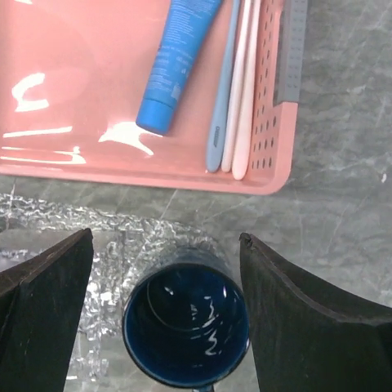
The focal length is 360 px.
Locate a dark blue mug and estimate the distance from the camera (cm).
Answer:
(186, 331), 31.6 cm

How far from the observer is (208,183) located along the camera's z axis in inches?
9.65

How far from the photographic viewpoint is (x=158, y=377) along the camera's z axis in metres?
0.24

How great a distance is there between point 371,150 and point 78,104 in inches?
10.66

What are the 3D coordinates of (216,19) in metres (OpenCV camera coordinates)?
(0.018, -0.159, 0.319)

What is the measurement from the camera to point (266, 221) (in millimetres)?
331

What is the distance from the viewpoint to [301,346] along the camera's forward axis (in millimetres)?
74

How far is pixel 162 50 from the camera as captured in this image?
0.29 metres

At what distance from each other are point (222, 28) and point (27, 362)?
311 mm

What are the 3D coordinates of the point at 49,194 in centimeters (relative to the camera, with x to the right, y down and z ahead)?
(-13.7, -0.2, 32.2)

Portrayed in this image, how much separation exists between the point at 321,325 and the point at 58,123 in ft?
1.01

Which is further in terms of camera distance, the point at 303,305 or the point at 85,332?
the point at 85,332

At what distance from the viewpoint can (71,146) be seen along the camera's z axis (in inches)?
12.55

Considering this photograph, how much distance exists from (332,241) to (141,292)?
0.18m

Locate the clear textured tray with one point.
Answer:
(70,216)

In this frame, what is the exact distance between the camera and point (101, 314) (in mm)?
328

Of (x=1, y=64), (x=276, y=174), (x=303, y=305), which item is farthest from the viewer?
(x=1, y=64)

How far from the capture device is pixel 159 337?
0.30 metres
